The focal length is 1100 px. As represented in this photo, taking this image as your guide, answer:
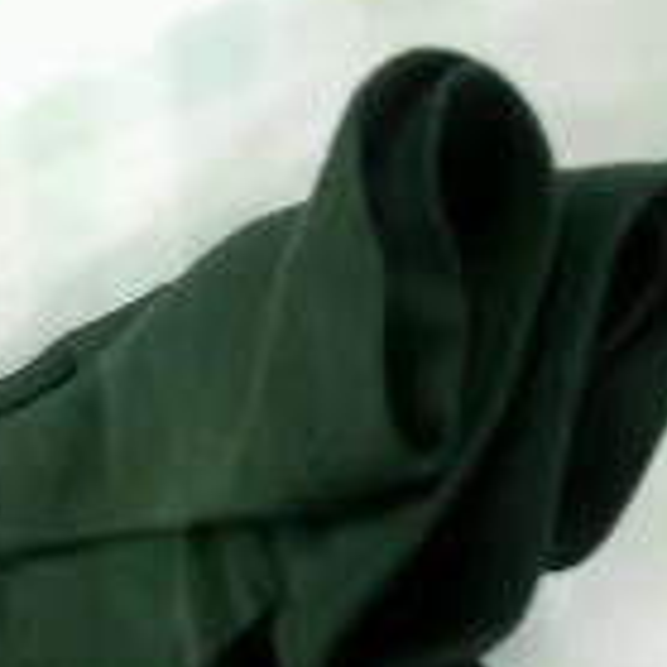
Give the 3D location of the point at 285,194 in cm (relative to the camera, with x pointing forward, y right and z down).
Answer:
(33.5, -1.5, -4.2)

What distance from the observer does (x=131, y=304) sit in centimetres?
36.0

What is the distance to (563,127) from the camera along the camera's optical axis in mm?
288

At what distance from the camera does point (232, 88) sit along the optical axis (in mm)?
348

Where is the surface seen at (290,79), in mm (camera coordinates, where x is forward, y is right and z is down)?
(337, -13, -76)

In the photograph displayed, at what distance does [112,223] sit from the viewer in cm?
37.5

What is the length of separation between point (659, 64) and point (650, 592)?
0.130 meters

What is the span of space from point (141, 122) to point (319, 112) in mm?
72

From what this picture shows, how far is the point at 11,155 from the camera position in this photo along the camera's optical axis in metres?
0.406

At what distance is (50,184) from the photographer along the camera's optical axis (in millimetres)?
393

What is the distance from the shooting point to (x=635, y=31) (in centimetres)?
27.9

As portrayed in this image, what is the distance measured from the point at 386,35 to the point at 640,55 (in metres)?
0.075

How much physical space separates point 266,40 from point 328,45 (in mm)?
24

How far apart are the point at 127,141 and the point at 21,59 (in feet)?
0.211

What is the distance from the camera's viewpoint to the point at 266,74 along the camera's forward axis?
34.2 centimetres

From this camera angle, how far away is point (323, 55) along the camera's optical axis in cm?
33.0

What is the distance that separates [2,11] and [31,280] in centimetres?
10.0

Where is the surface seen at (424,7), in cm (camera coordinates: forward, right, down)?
(31.2, 2.5, -9.0)
